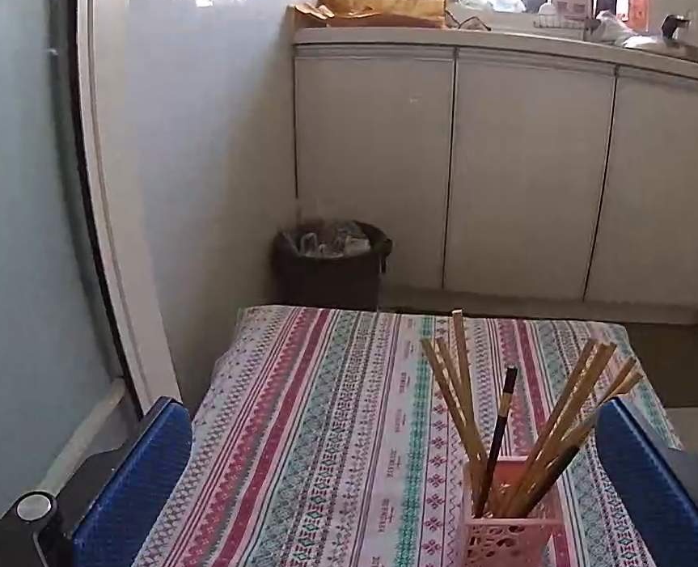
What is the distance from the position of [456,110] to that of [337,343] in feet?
2.38

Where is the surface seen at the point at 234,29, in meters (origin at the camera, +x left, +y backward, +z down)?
(0.224, -0.837, -0.473)

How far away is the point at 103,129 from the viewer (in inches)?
14.56

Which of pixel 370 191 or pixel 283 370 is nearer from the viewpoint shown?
pixel 283 370

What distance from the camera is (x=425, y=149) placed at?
1.22 metres

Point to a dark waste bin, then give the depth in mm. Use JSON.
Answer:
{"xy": [330, 266], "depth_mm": 1106}

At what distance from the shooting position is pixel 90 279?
0.40m

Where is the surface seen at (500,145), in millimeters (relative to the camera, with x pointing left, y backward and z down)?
(-377, -1180, -346)

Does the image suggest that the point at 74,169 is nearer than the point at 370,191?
Yes

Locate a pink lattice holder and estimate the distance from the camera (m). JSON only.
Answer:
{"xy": [506, 537], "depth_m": 0.352}

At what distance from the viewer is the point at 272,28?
1015mm

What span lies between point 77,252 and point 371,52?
0.97m

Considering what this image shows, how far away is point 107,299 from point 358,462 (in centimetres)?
31.6

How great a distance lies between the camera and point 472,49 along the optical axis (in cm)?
108.7

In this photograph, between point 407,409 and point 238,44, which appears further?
point 238,44

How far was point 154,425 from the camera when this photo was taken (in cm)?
10.0

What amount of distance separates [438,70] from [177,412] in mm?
1186

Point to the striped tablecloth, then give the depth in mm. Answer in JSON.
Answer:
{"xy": [316, 513], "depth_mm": 471}

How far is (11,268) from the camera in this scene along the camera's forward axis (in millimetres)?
307

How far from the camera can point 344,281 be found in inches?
44.60
